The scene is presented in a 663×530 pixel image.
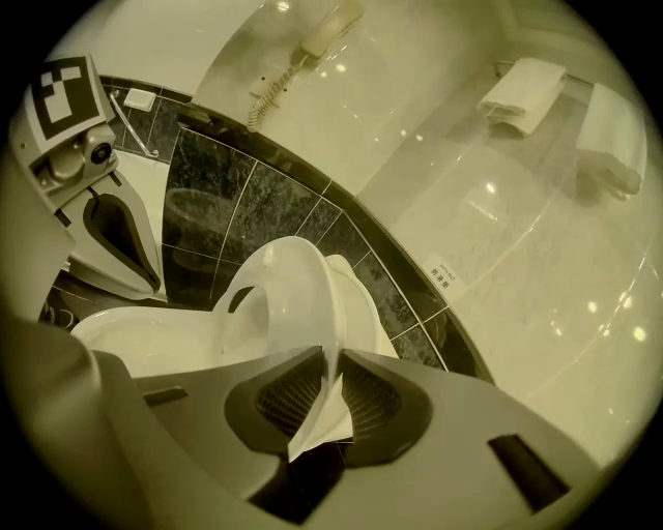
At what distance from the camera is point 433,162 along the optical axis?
331 millimetres

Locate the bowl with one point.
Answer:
[135, 337]

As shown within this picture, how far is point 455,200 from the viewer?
28.2 cm

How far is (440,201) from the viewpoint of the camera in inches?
12.12

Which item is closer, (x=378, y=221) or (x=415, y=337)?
(x=415, y=337)

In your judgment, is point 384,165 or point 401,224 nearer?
point 401,224

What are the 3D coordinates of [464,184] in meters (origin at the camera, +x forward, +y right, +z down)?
(0.266, 0.300, -0.196)

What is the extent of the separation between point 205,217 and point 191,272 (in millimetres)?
290

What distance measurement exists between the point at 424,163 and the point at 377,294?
0.394m

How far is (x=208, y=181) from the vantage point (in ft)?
1.121

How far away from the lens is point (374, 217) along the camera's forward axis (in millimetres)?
454

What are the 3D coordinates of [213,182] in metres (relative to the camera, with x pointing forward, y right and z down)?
(0.351, -0.342, -0.254)

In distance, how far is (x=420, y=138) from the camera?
1.213ft

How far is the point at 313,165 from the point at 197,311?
58.9 centimetres

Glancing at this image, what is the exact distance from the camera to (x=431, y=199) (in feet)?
1.071

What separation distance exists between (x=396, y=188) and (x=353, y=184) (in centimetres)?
15.9

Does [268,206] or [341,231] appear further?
[341,231]

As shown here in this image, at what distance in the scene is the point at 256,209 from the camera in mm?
463
